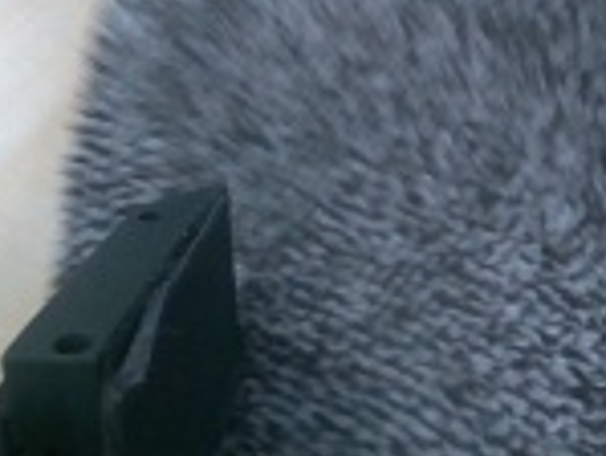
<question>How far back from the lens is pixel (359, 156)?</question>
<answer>It's roughly 113mm from the lens.</answer>
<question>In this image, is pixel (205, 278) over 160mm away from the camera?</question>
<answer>no</answer>
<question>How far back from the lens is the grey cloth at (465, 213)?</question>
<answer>Approximately 107mm.</answer>
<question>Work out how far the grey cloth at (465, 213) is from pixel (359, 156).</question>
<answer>Roughly 16mm in a straight line.</answer>
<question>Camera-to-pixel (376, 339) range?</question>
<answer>Roughly 101mm from the viewpoint.</answer>
